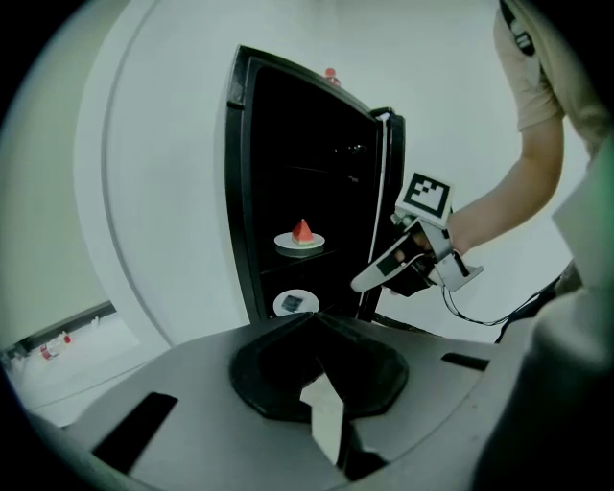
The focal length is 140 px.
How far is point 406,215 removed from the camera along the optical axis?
0.150m

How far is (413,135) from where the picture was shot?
0.494 meters

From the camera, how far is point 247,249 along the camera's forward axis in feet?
0.627

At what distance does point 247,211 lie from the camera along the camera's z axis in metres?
0.176

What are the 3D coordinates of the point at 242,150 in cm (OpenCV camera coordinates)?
(-8.0, -11.3, 14.5)

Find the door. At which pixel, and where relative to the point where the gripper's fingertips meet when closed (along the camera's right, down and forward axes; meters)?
[389,193], offset (0.202, -0.189, 0.233)

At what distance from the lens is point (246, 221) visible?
0.179 metres

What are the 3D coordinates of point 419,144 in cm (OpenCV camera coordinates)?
(51.0, -46.5, 49.4)

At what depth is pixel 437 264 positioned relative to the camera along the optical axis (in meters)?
0.138

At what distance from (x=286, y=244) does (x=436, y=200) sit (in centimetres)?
33.5

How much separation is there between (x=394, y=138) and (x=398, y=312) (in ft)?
2.957

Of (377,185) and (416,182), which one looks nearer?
(416,182)

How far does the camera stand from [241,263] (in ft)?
0.656

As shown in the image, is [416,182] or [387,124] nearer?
[416,182]

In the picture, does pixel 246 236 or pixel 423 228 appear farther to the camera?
pixel 246 236

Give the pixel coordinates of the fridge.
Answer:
[289, 174]

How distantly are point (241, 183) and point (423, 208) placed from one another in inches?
8.48

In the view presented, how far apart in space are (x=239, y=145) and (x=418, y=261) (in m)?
0.280

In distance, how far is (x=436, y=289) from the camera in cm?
60.1
